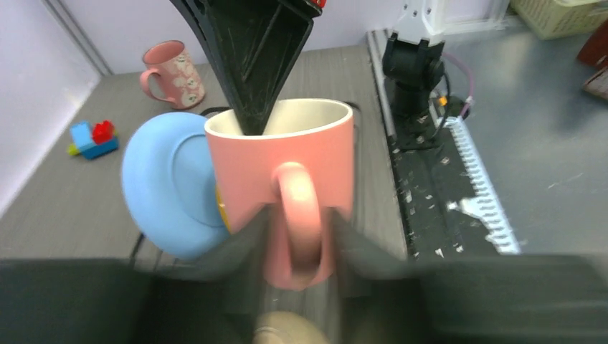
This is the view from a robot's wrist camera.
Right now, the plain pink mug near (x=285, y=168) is 2.4 cm from the gripper tips.
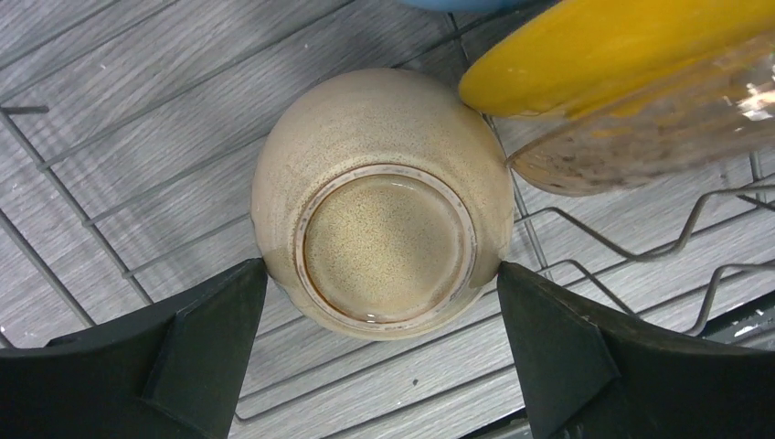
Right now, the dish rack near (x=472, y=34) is 11.9 cm from the gripper tips.
